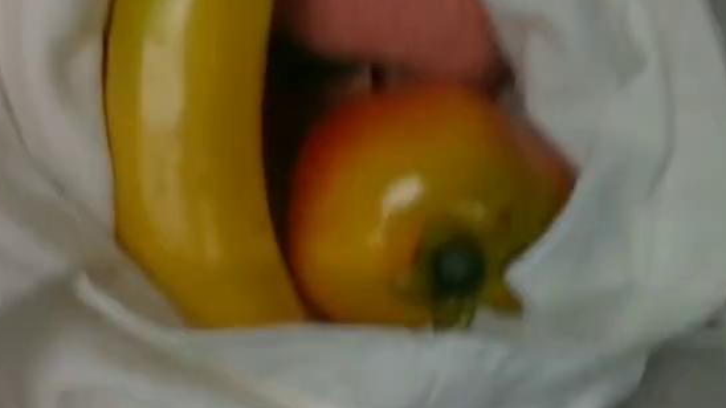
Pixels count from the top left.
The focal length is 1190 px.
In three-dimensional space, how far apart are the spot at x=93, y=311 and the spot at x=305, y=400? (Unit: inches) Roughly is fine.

distance from the spot at x=93, y=311 to the spot at x=305, y=400 is roughly 2 inches

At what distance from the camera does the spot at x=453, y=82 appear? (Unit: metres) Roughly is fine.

The camera sees the spot at x=453, y=82 at a depth of 0.30 metres.

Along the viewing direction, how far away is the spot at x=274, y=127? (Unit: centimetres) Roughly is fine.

From where the picture was taken, the spot at x=274, y=127 is about 31 centimetres away.

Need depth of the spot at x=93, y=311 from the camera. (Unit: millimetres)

Looking through the camera, the spot at x=93, y=311 is about 236 millimetres away.

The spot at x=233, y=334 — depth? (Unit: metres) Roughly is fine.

Relative to the camera, the spot at x=233, y=334 sits at a depth of 0.23 metres.

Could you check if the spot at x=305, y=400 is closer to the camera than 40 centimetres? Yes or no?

Yes.

